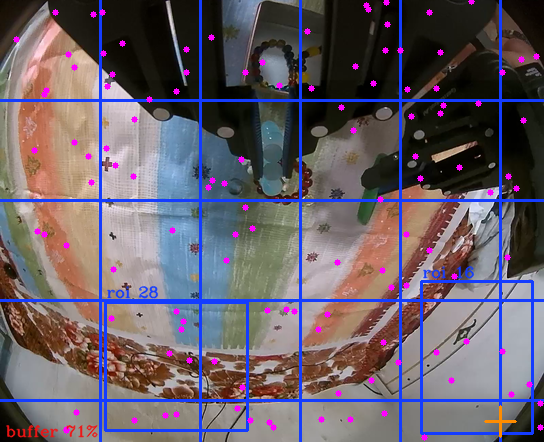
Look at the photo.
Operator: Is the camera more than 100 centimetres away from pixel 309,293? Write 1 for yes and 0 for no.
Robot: 0
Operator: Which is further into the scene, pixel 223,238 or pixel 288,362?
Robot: pixel 288,362
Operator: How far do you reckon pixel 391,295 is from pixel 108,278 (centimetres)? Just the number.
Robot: 67.4
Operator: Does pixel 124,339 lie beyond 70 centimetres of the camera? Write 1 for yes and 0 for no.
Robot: 0
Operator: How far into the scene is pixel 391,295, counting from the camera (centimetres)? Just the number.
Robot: 48.2
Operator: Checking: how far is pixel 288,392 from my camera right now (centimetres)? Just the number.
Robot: 70.2
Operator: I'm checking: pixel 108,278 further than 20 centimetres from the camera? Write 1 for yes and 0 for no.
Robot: 1
